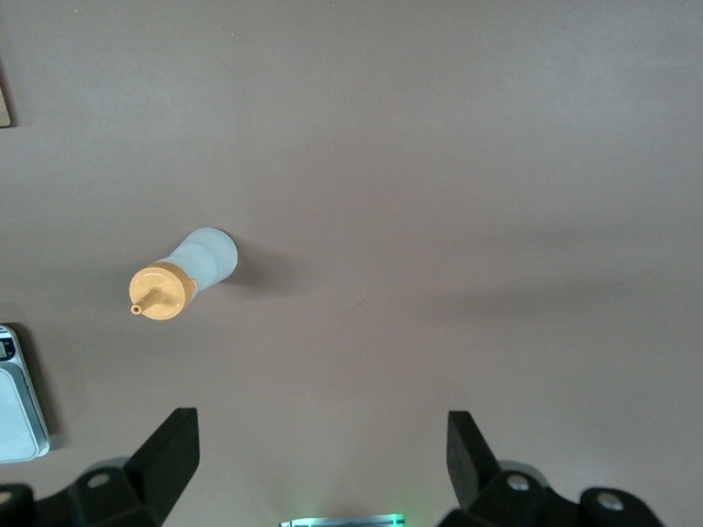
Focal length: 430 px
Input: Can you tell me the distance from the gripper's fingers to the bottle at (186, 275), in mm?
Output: 287 mm in a straight line.
